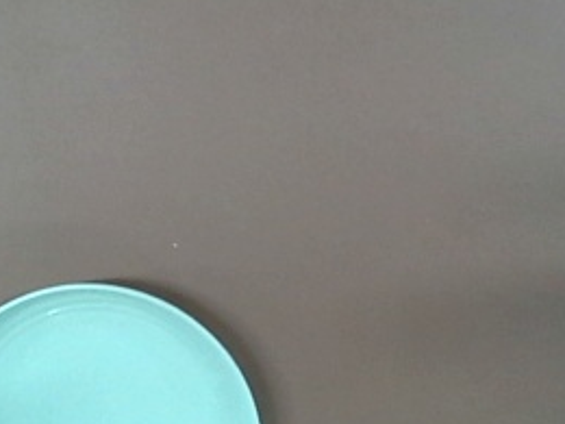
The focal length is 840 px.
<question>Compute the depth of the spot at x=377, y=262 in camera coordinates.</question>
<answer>Close to 50.3 cm.</answer>
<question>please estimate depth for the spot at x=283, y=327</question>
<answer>It's about 50.9 cm away.</answer>
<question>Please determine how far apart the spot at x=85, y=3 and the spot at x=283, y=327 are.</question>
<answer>Approximately 22.4 cm.</answer>
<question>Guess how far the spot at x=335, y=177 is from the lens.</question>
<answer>49.5 cm, roughly.</answer>
